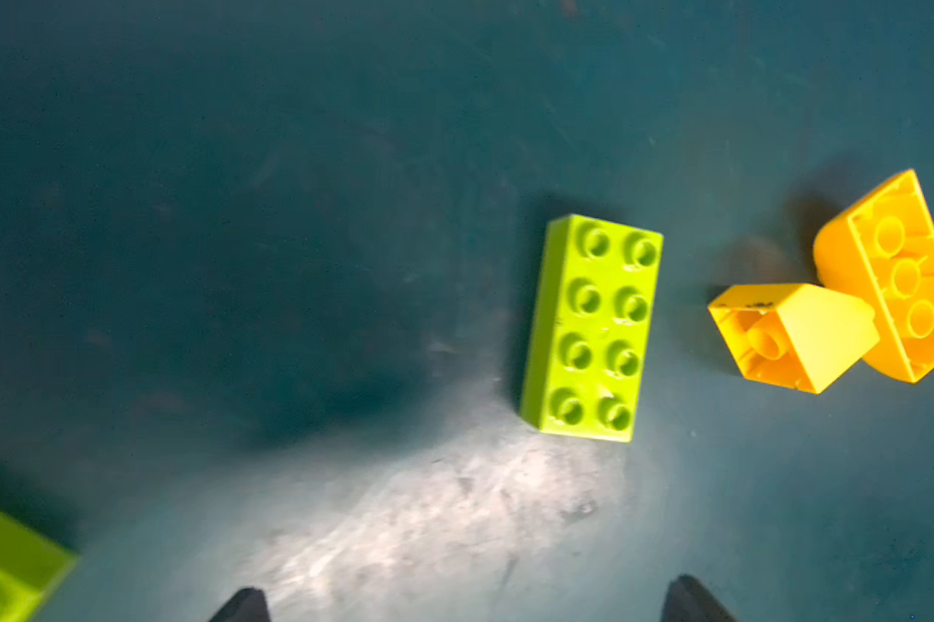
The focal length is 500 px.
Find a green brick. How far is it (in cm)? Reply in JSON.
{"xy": [599, 256], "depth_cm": 15.1}
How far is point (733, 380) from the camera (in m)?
0.189
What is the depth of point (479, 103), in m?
0.161
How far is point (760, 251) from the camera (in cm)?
18.8
